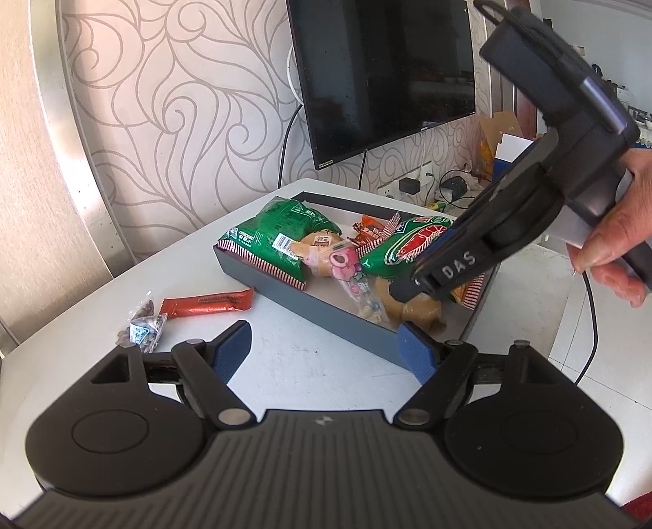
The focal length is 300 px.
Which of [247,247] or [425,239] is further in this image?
[247,247]

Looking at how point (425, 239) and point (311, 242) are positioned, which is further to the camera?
point (311, 242)

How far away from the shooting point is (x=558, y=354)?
0.842 ft

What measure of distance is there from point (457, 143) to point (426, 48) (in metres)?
0.652

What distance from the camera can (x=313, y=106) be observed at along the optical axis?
67.3cm

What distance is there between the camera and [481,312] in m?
0.283

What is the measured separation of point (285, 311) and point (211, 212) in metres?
0.460

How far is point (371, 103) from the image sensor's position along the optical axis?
79.4 centimetres

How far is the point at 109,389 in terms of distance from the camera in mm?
60

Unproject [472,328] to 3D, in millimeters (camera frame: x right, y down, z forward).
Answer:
(140, 67, 267)

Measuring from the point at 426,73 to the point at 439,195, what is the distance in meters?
0.618

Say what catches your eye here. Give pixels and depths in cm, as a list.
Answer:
- television (387,73): 79.4 cm
- red bar (208,303): 33.5 cm
- tray (326,313): 27.3 cm

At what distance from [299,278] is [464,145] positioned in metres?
1.518

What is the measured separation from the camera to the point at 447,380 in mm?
74

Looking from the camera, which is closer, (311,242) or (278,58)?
(311,242)

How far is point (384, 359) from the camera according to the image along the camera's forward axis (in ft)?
0.841

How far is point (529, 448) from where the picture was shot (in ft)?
0.144

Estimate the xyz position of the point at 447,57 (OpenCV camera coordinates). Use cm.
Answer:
(48.2, -81.3, 96.8)
